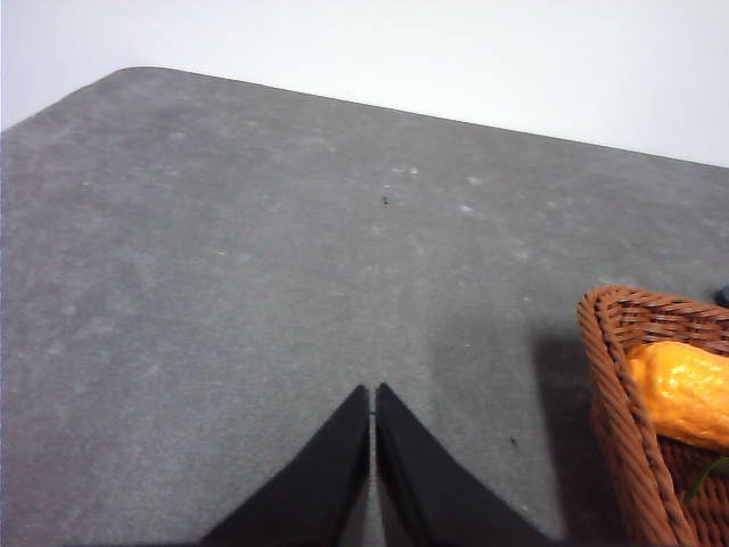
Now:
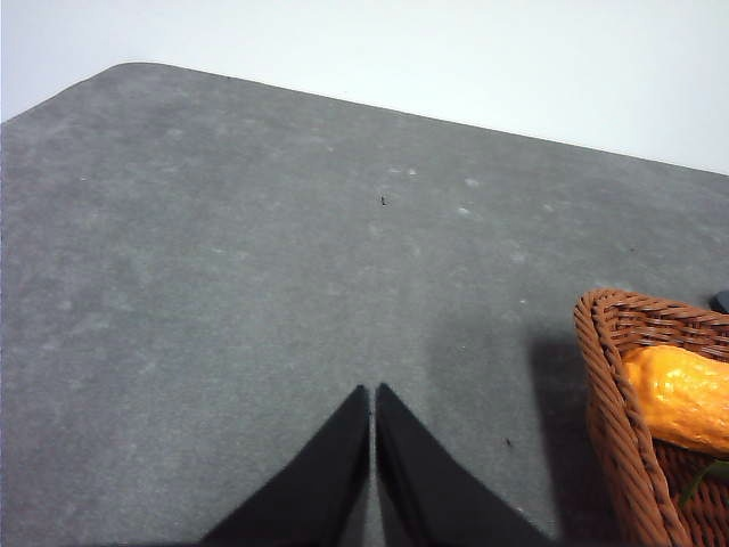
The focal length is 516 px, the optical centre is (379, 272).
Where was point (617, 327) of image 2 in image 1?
[621, 324]
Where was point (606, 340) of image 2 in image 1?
[610, 336]
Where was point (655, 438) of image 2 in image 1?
[660, 434]
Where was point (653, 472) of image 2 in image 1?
[657, 469]
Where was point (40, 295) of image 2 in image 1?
[44, 300]
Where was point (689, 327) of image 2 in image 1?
[694, 323]
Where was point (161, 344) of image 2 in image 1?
[164, 347]
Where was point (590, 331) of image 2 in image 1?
[594, 328]
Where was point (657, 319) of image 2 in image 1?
[661, 315]
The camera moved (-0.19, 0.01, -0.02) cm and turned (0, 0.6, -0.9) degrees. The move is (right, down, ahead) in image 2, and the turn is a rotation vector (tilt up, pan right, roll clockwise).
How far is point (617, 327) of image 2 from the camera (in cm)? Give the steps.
Match in image 1: (621, 324)
Lens distortion: small
Without the rotation = (621, 324) rotated by (0, -0.6, 0.9) degrees = (614, 327)
Parallax in x = 614 - 617 = -3 px, too small to triangulate
Depth by eye: about 29.6 cm
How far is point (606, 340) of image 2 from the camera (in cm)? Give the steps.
Match in image 1: (610, 336)
Lens distortion: small
Without the rotation = (610, 336) rotated by (0, -0.6, 0.9) degrees = (603, 339)
Parallax in x = 603 - 606 = -3 px, too small to triangulate
Depth by eye: about 25.3 cm
